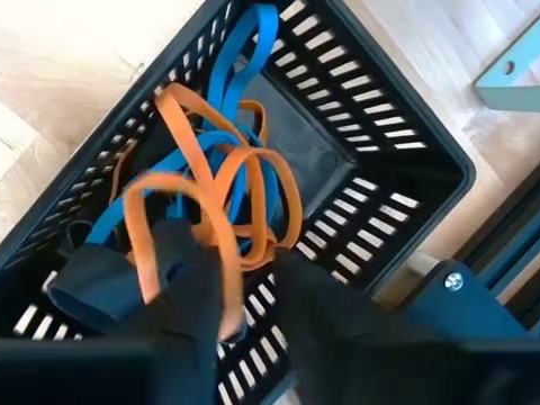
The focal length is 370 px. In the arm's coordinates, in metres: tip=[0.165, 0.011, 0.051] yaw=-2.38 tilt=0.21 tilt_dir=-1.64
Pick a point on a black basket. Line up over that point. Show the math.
Black basket: pixel (387, 169)
Going straight down, the gripper lands at: (217, 210)
Gap right in the image ≈ 0.074 m
Gap up in the image ≈ 0.021 m
Image right, in the arm's axes = (cos(yaw), sin(yaw)) = (cos(-2.38), sin(-2.38)) = (-0.724, -0.690)
Image up, in the arm's axes = (-sin(yaw), cos(yaw)) = (0.690, -0.724)
Move = gap right * image right + gap up * image up = 0.074 * (-0.724, -0.690) + 0.021 * (0.690, -0.724) = (-0.039, -0.066) m
Goal = tip + move = (0.165, 0.011) + (-0.039, -0.066) = (0.126, -0.055) m
Length of the move = sqrt((-0.039)^2 + (-0.066)^2) = 0.077 m
Lined up to begin with (within 0.02 m)? 0.077 >= 0.02, so no
